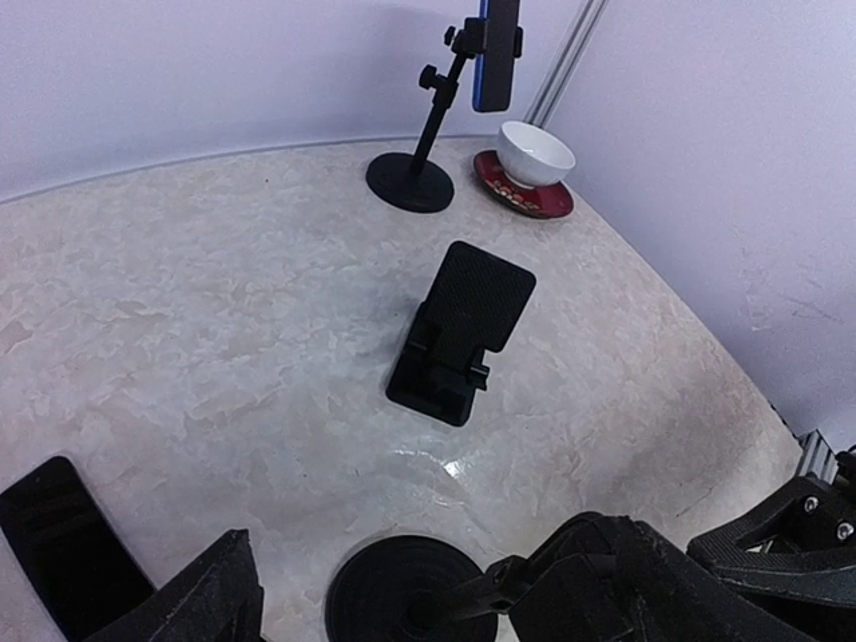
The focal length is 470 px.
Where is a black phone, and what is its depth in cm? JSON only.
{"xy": [78, 567], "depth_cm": 20.2}
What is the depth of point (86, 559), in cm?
20.8
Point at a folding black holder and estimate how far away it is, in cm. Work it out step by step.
Pixel: (471, 310)
Edge pixels: (421, 413), (495, 257)
Apparent size = √((495 − 421)² + (413 − 257)²) = 173 px
Actual size ≈ 13.5 cm
Depth = focal length × actual size ÷ apparent size = 470 × 13.5 ÷ 173 = 36.7 cm
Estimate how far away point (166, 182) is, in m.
0.448
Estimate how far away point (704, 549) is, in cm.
11.0
